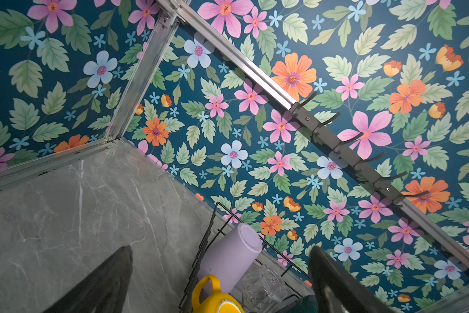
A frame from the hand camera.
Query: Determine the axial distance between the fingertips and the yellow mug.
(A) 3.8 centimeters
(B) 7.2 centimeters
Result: B
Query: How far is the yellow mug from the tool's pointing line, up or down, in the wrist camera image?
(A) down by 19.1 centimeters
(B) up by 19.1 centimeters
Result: A
